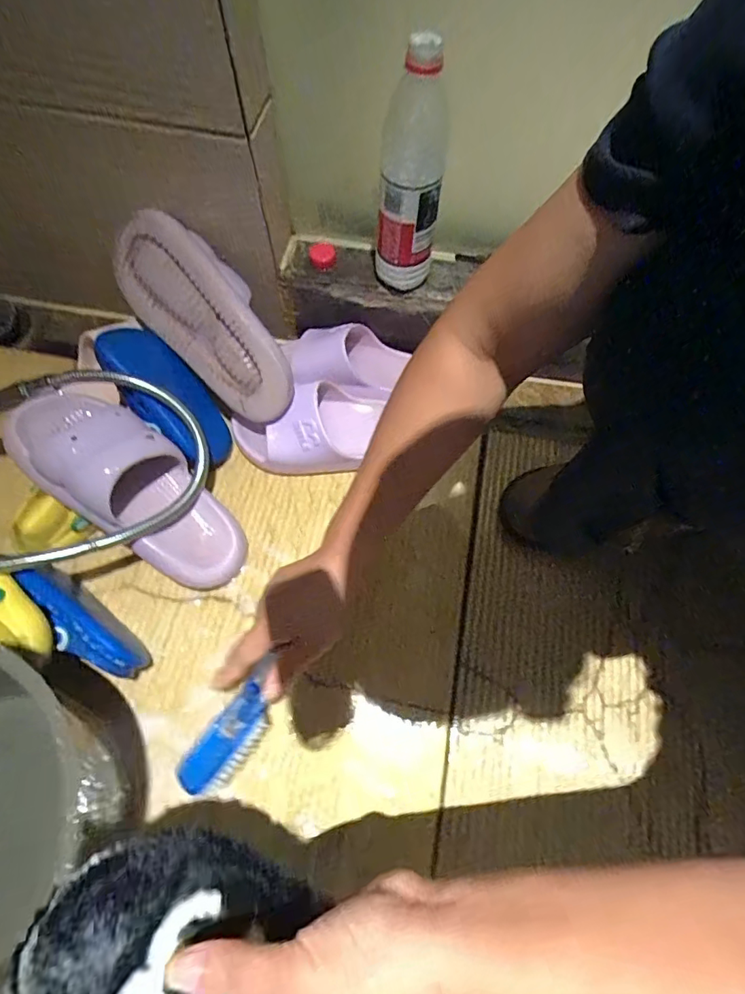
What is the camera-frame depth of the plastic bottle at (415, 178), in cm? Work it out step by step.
Edges: (425, 30), (399, 292)
True size across the line of sight ≈ 25.8 cm
Size in the image = √((425 − 399)² + (292 − 30)²) = 263 px
Focal length ≈ 490 px
Distance = focal length × true size ÷ size in the image = 490 × 25.8 ÷ 263 = 48.1 cm
